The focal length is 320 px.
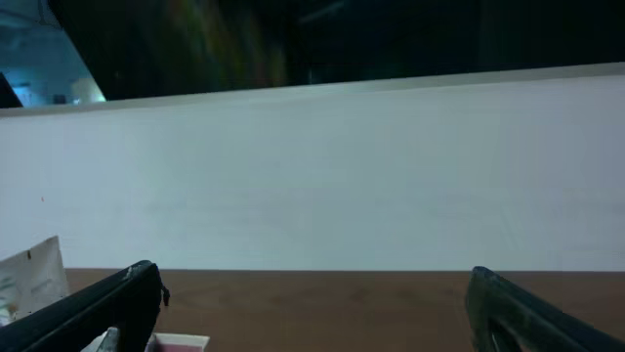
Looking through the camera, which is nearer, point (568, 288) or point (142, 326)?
point (142, 326)

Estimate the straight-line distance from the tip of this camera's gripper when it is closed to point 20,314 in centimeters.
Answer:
35.2

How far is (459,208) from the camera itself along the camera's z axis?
0.591m

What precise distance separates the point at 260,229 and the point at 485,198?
43.8 cm

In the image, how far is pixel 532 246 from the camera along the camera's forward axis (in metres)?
0.593

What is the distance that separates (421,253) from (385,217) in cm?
10.3

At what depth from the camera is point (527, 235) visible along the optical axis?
1.933ft

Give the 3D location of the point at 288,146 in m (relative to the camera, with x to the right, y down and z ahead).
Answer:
(-0.040, -0.054, 0.605)

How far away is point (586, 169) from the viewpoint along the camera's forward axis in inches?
21.76

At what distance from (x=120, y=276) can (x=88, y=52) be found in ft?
2.588

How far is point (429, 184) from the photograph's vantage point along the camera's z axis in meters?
0.586

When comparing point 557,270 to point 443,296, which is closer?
point 443,296

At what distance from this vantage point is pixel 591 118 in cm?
53.4

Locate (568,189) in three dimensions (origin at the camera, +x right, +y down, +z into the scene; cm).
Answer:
(46.5, 2.6, 56.3)

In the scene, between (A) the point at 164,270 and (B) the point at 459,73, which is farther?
(A) the point at 164,270

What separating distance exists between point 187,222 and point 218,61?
0.341 metres

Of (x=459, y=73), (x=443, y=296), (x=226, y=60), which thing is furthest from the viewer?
(x=226, y=60)

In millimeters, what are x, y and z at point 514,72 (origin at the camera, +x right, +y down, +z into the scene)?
(351, -174, 539)

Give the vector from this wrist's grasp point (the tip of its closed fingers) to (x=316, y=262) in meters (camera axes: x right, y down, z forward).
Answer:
(0.015, 0.146, 0.558)

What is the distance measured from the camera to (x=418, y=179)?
0.586 meters

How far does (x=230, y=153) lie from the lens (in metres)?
0.625

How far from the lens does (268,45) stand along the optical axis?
62.4 cm

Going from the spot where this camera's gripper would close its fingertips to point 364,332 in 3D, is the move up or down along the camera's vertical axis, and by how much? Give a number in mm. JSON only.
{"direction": "down", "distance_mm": 201}

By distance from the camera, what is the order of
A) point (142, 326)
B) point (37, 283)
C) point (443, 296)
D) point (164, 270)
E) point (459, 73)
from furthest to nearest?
point (164, 270) → point (459, 73) → point (443, 296) → point (37, 283) → point (142, 326)

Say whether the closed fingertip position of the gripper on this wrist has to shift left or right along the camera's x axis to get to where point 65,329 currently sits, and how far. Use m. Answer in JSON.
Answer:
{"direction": "left", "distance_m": 0.048}

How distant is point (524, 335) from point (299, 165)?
1.795 feet

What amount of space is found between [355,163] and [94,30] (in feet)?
2.030
